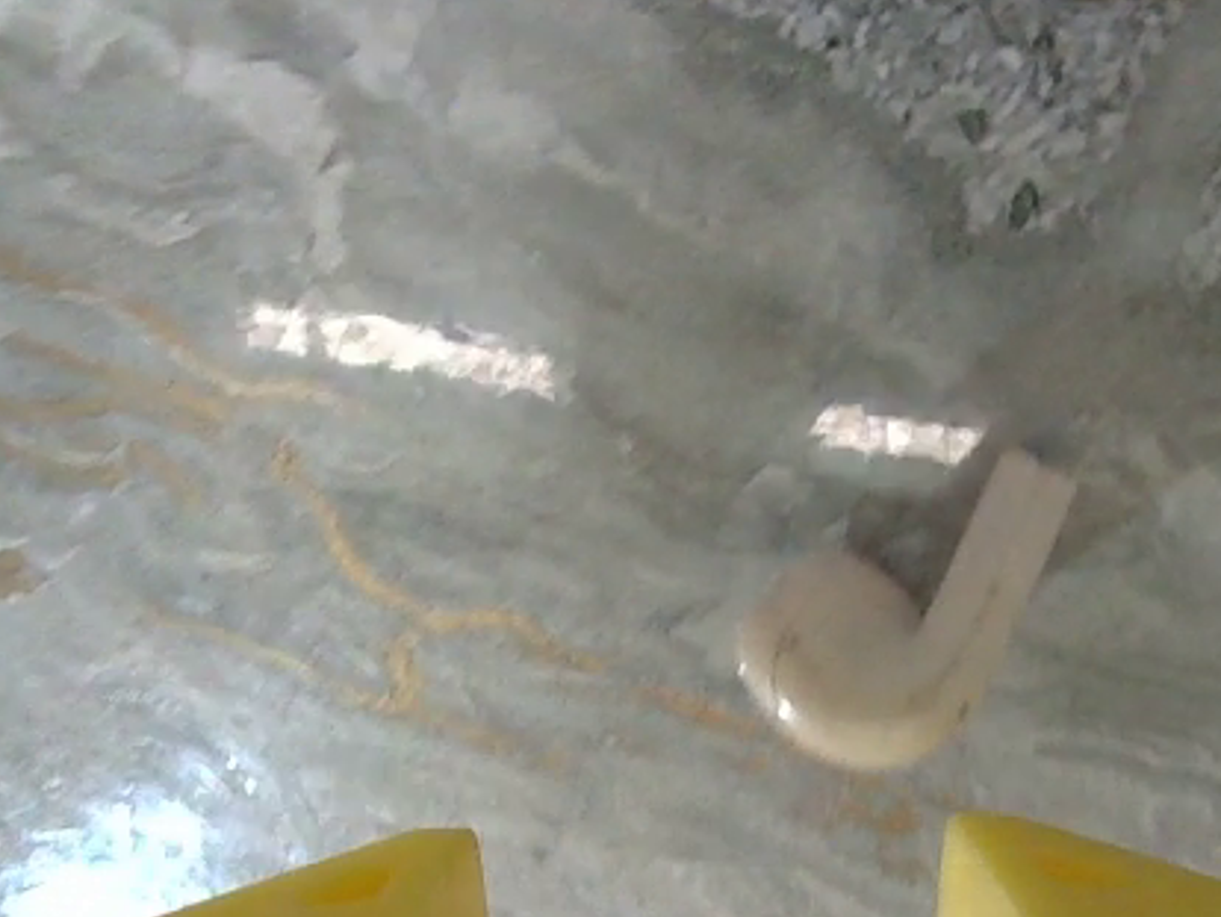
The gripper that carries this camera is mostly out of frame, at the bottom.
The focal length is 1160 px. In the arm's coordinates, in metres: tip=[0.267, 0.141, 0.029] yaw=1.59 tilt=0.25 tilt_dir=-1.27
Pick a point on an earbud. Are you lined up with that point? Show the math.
Earbud: pixel (862, 682)
Spot straight below the gripper: (759, 710)
Error right in the image ≈ 0.011 m
Error up in the image ≈ 0.017 m
Image right, in the arm's axes = (cos(yaw), sin(yaw)) = (cos(1.59), sin(1.59)) = (-0.019, 1.000)
Image up, in the arm's axes = (-sin(yaw), cos(yaw)) = (-1.000, -0.019)
Move = error right * image right + error up * image up = 0.011 * (-0.019, 1.000) + 0.017 * (-1.000, -0.019) = (-0.017, 0.011) m
Target = tip + move = (0.267, 0.141) + (-0.017, 0.011) = (0.250, 0.152) m
Length of the move = sqrt((-0.017)^2 + 0.011^2) = 0.02025 m
Lined up (within 0.02 m)? 0.02025 >= 0.02, so no
